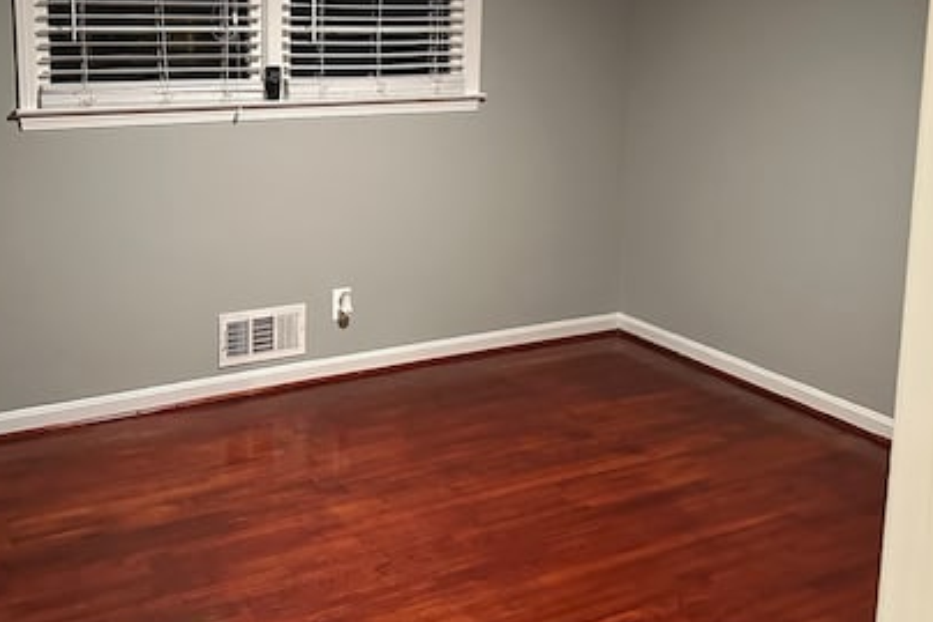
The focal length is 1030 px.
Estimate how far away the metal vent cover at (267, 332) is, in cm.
401.6
